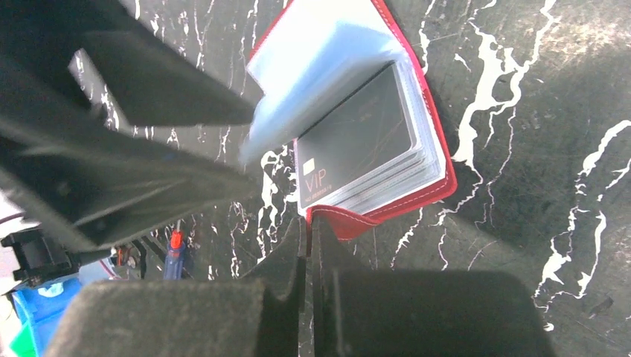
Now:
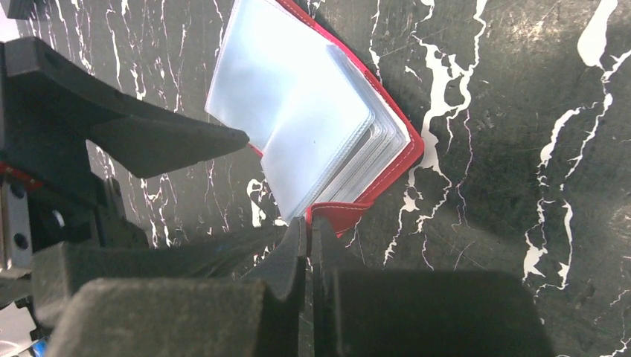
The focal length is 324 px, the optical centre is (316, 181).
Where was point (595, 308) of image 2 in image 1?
[609, 320]
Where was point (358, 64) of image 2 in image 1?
[405, 48]
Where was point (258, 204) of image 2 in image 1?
[271, 177]
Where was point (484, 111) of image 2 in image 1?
[532, 110]
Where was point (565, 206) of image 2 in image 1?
[599, 217]
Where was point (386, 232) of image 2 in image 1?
[404, 221]
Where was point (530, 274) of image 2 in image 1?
[548, 280]
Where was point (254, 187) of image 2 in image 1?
[269, 159]
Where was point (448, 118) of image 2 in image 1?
[492, 114]
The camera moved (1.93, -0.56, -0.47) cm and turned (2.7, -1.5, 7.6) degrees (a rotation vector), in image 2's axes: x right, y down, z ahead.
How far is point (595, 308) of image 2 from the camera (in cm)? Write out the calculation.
Same point in image 1: (609, 320)
Lens distortion: small
With the camera's turn undone = (609, 320) rotated by (-2.7, 1.5, -7.6) degrees = (648, 299)
Parallax in x = 648 − 595 = 53 px
Pixels from centre = 648 − 316 = 332 px
Depth = (focal length × move right − pixels from centre × move ahead) / parallax = (324 × 1.93 − 332 × (-0.47)) / 53 = (625.32 − (-156.04)) / 53 = 781.36 / 53 = 14.7 cm
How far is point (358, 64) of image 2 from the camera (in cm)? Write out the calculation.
Same point in image 1: (405, 48)
Lens distortion: small
With the camera's turn undone = (405, 48) rotated by (-2.7, 1.5, -7.6) degrees = (395, 54)
Parallax in x = 395 − 358 = 37 px
Pixels from centre = 395 − 316 = 79 px
Depth = (focal length × move right − pixels from centre × move ahead) / parallax = (324 × 1.93 − 79 × (-0.47)) / 37 = (625.32 − (-37.13)) / 37 = 662.45 / 37 = 17.9 cm
